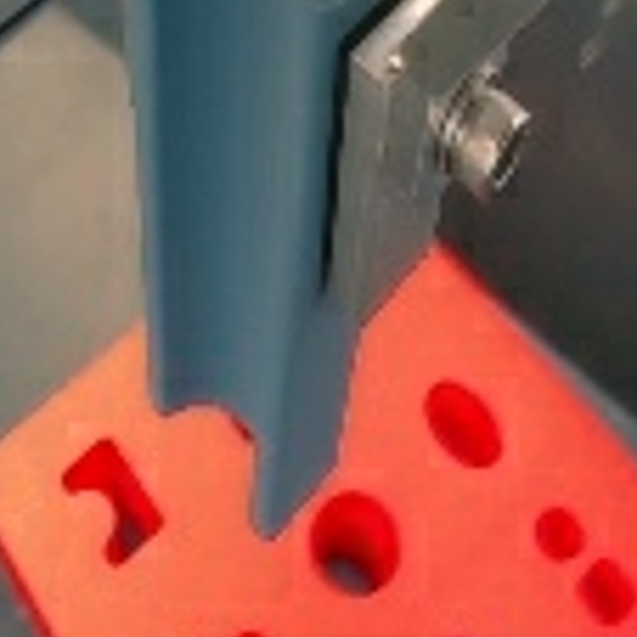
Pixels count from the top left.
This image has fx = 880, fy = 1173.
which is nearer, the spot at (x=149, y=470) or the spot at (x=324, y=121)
the spot at (x=324, y=121)

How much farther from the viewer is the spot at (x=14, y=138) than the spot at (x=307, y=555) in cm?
14.8cm

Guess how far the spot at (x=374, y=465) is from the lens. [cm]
38.3cm

